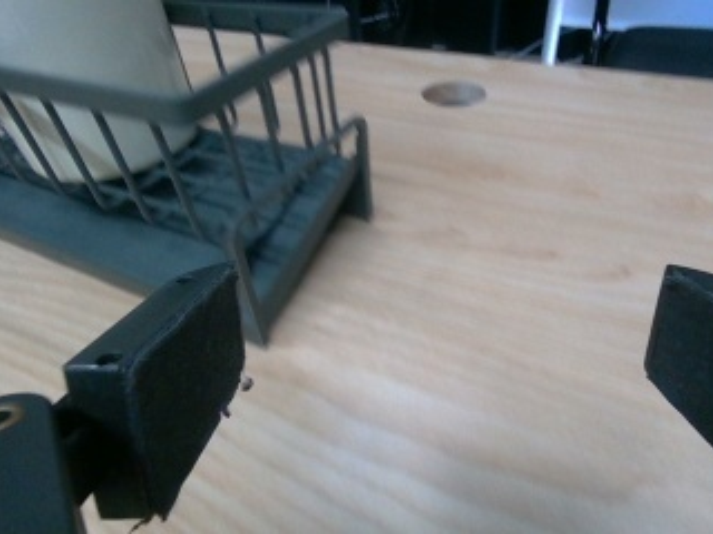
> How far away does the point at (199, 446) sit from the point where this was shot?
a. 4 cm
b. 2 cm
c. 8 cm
c.
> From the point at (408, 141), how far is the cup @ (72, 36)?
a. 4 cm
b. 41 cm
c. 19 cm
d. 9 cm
c.
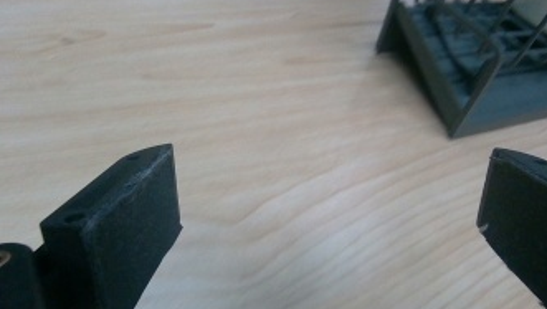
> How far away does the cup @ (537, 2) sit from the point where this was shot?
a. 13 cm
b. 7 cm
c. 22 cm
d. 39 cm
c.
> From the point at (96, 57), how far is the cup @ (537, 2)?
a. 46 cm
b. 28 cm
b.
